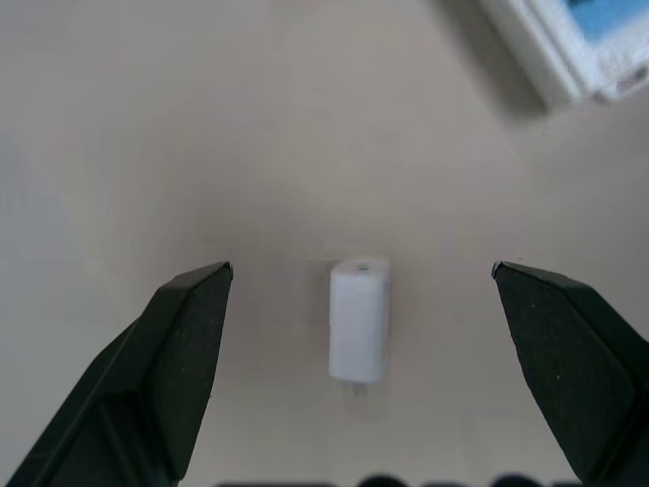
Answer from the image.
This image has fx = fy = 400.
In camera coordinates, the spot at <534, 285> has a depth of 0.087 m.
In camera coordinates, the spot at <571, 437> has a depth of 0.074 m.
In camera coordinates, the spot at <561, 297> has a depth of 0.077 m.
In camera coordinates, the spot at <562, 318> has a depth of 0.076 m.
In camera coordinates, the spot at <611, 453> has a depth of 0.063 m.
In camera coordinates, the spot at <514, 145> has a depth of 0.173 m.
